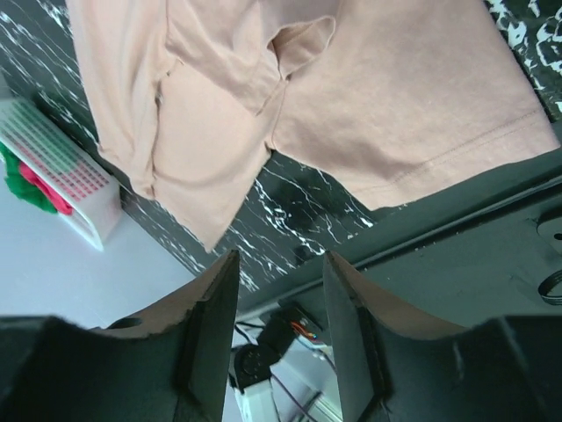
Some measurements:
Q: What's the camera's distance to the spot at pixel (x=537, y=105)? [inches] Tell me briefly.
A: Roughly 7.6 in.
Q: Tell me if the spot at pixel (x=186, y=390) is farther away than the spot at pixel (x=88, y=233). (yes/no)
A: no
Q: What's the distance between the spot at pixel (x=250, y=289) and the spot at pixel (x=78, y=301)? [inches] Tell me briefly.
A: That's roughly 17.4 in.
